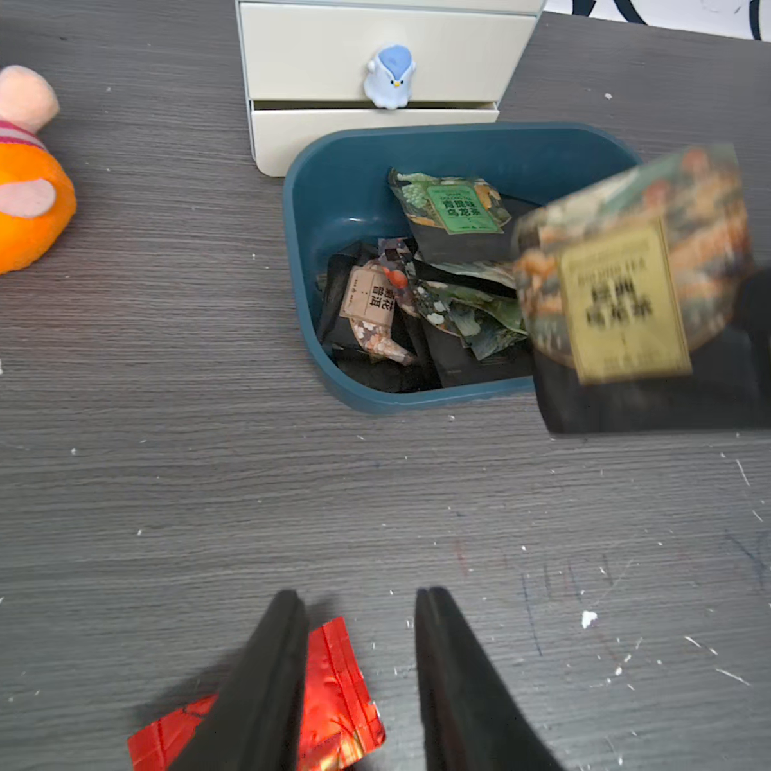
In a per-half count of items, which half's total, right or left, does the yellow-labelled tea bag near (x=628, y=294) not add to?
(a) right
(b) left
(b) left
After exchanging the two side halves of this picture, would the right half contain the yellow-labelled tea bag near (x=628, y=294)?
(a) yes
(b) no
(b) no
